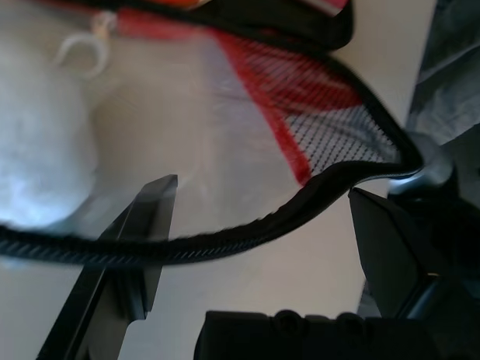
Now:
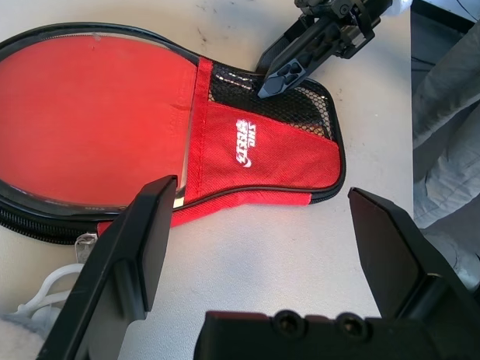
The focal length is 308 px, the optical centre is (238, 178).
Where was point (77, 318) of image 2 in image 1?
on the gripper
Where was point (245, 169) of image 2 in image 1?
moved
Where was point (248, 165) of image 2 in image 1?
moved
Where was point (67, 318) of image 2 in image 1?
on the gripper
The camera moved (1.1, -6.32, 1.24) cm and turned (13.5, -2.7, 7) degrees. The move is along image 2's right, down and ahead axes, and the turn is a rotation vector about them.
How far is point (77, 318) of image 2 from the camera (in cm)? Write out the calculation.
In image 1: it moves with the camera, so can't triangulate
Depth ≈ 6.2 cm
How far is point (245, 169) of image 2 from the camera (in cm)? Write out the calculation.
In image 1: it moved, so can't triangulate
Depth ≈ 24.3 cm
